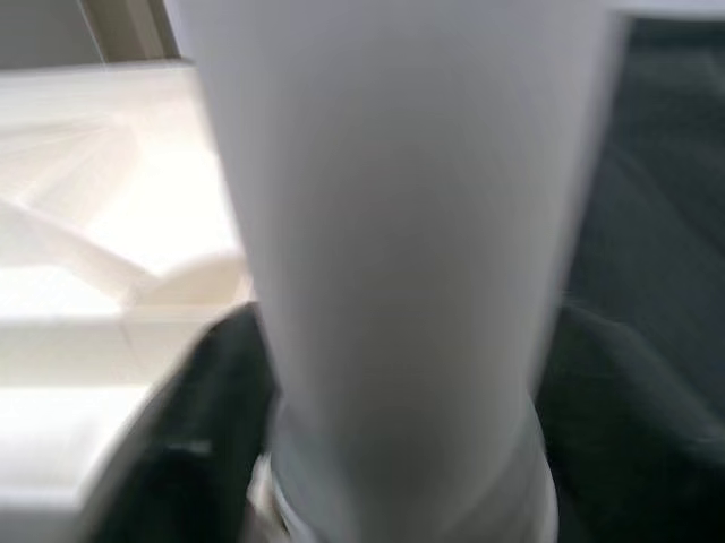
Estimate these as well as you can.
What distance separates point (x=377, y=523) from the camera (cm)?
6.3
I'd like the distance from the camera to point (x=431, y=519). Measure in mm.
62
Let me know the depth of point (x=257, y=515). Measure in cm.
6.7
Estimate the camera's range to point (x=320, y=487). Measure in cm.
6.6
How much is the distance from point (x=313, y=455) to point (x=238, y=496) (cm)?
1.2
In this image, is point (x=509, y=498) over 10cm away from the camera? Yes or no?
no
